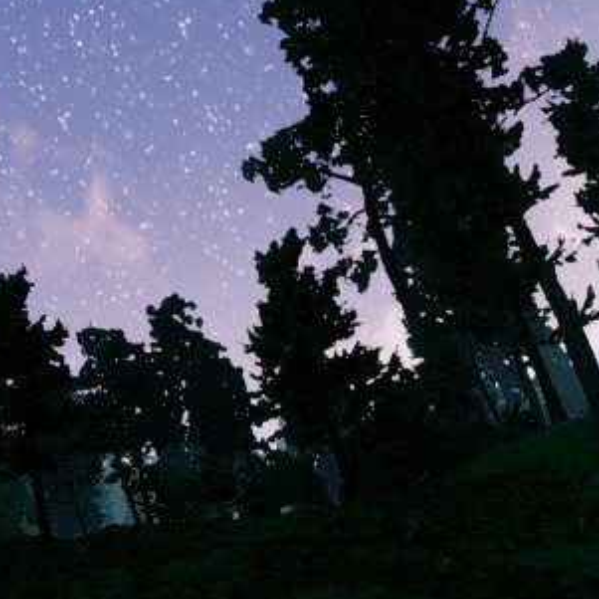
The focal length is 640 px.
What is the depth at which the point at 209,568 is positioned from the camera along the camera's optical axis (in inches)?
727

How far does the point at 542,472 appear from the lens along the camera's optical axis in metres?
32.1

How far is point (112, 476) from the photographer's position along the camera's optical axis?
64.8 metres

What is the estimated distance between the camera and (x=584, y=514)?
23598 millimetres

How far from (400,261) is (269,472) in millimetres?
39863

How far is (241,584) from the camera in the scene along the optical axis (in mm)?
16723

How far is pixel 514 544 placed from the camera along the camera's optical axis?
1797 cm

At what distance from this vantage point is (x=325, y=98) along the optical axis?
46530 mm

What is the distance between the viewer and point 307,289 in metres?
34.7

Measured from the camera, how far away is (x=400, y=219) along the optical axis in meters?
70.7

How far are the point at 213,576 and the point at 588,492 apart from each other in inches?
661

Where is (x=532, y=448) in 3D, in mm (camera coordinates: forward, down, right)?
(40112, 9806, 15052)

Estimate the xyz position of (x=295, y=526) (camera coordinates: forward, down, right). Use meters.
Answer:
(23.47, 8.81, -0.13)

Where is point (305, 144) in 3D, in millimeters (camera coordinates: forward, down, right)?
(45339, -10151, 442)
